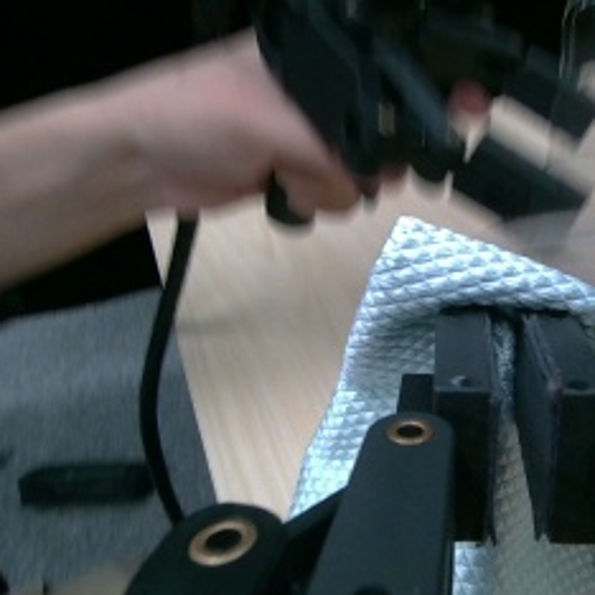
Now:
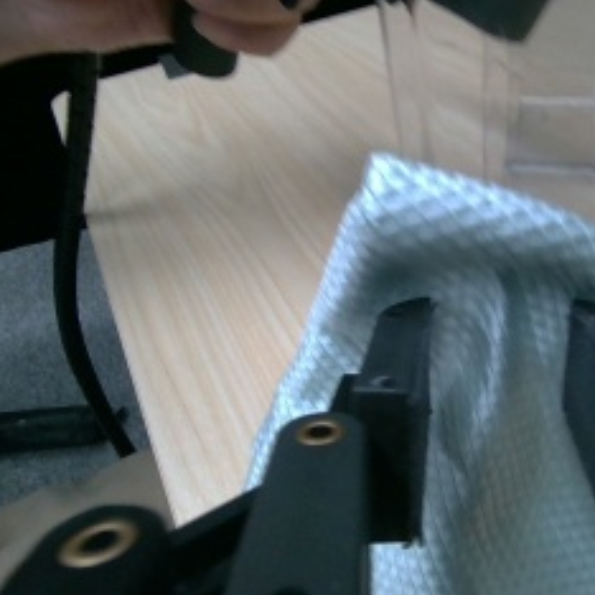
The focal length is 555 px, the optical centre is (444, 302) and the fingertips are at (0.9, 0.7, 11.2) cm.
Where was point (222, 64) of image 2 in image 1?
[300, 217]
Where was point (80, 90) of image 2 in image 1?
[186, 226]
